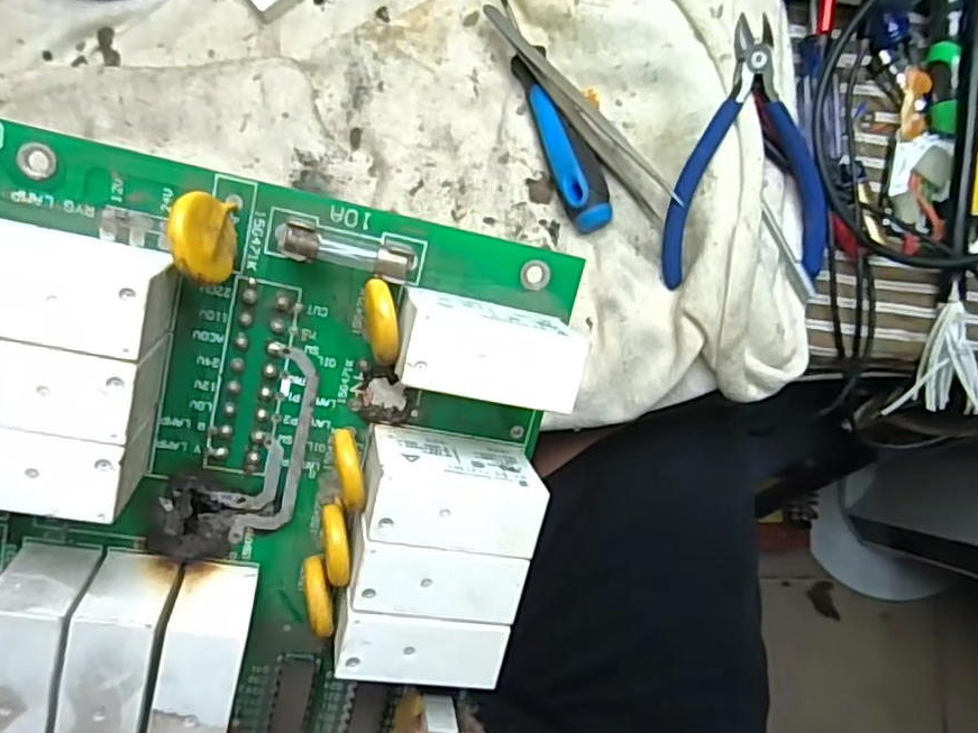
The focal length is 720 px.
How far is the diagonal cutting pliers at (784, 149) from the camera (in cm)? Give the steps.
Edge pixels: (765, 22), (669, 288)
Physical size parallel to the image plane ~ 13.0 cm
Apparent size = sqrt((765 - 669)**2 + (288 - 22)**2) = 283 px
Depth = focal length * physical size / apparent size = 720 * 13.0 / 283 = 33.1 cm
